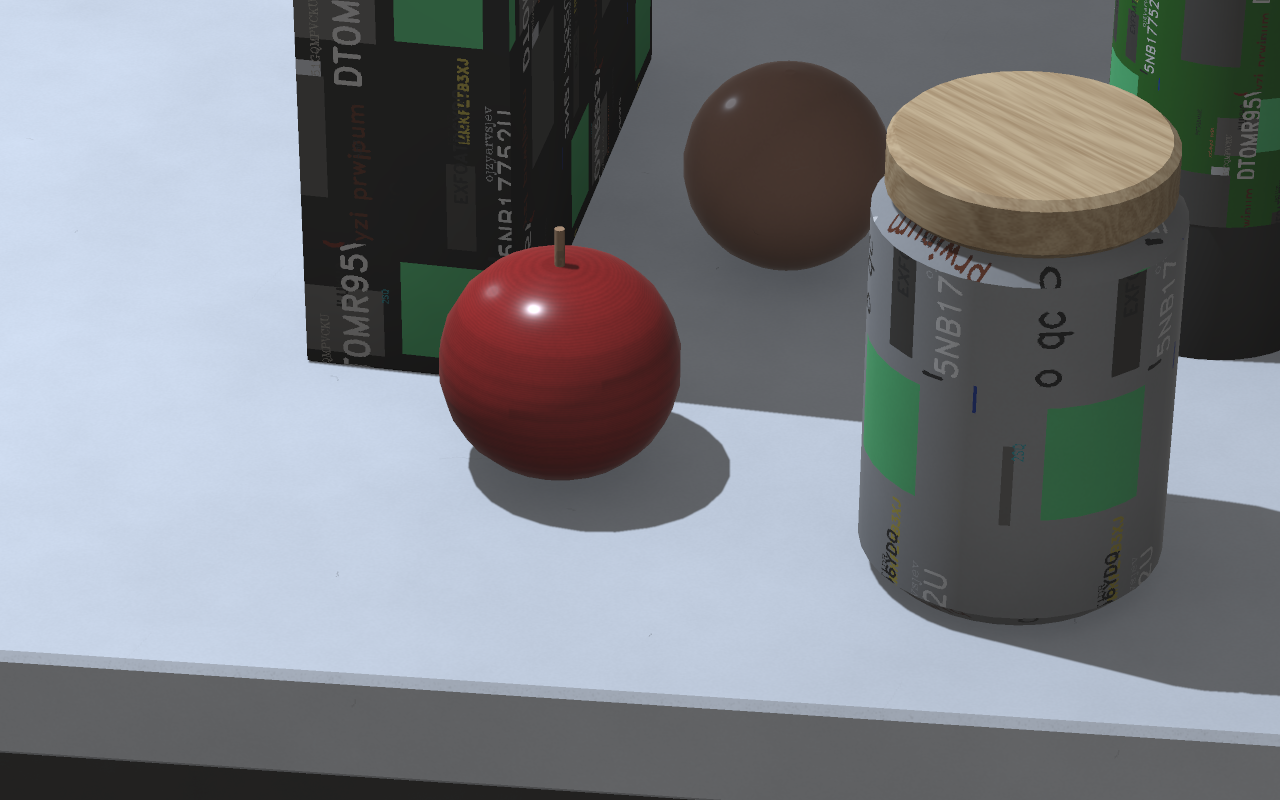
Of the ball near <785, 165> and the jar near <1022, 346>, the camera is closer to the jar.
The 3D distance between the ball near <785, 165> and the jar near <1022, 346> comes to 17.2 cm.
Between the spot at pixel <175, 97> and the spot at pixel <611, 586>, the one lying at greater depth is the spot at pixel <175, 97>.
